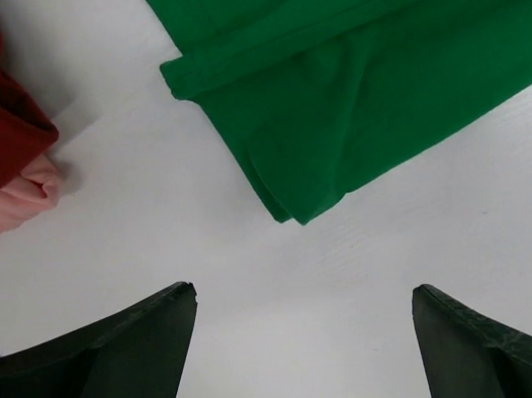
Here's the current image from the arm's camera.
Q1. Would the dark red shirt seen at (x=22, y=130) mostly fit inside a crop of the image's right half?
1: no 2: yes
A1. 1

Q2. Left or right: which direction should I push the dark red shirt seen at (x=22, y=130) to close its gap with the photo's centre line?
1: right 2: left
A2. 1

